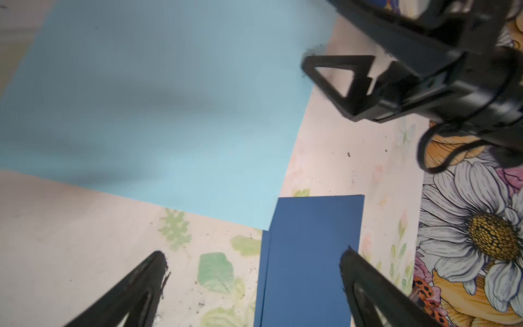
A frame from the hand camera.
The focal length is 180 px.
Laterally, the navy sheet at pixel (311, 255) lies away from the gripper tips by 8 centimetres right.
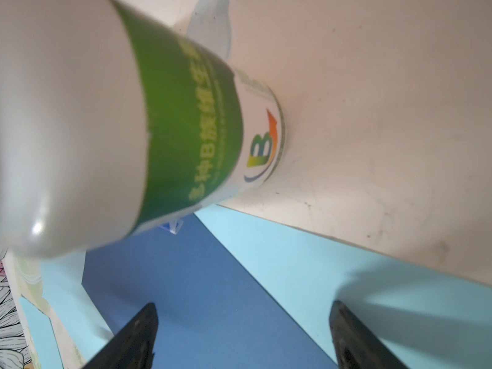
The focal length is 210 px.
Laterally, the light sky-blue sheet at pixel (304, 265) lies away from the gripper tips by 3 centimetres right.
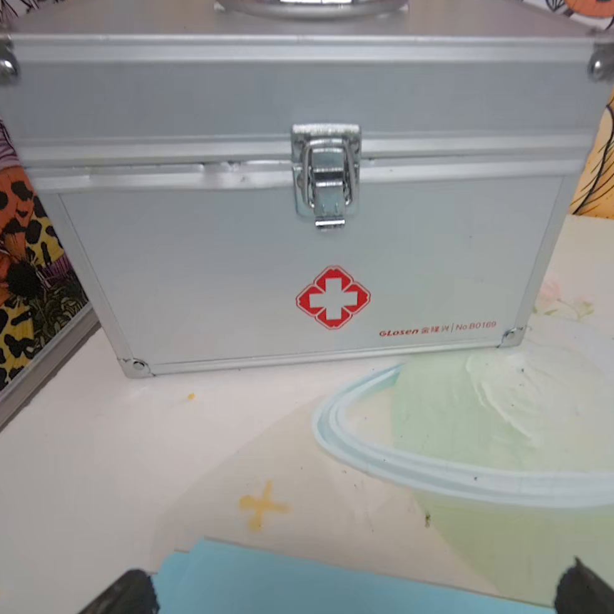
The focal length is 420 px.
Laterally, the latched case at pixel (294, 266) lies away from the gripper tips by 3 centimetres left.
